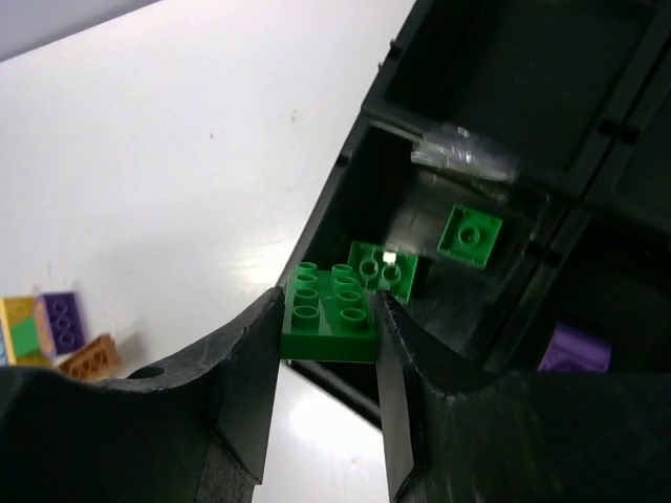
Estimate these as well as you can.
How far away from the viewer does the point at <16, 333> sit?
1: 819 mm
2: 392 mm
3: 188 mm
Answer:
2
What depth does the camera see the point at <82, 248> at?
1: 1664 mm
2: 827 mm
3: 411 mm
Answer:
3
I'd like to know which is nearer the camera: the point at <651, 43> or the point at <368, 15>.
1: the point at <651, 43>
2: the point at <368, 15>
Answer:
1
